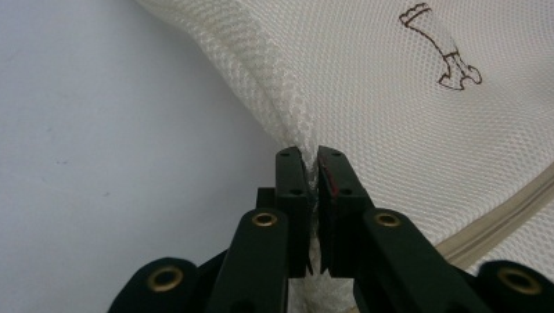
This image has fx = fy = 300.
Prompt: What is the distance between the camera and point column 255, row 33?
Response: approx. 12.8 centimeters

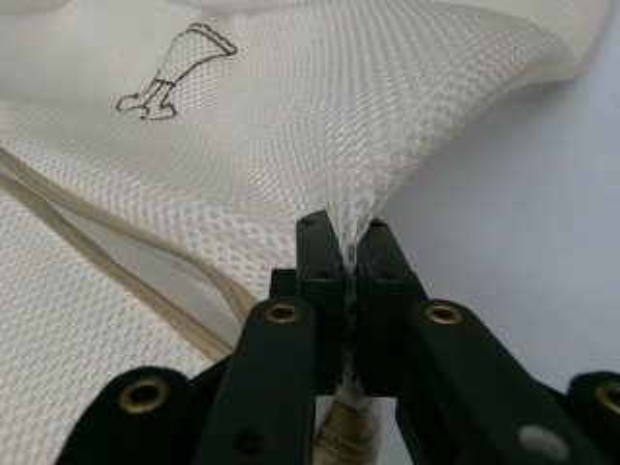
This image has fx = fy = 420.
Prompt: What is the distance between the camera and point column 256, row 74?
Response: approx. 20.5 centimeters

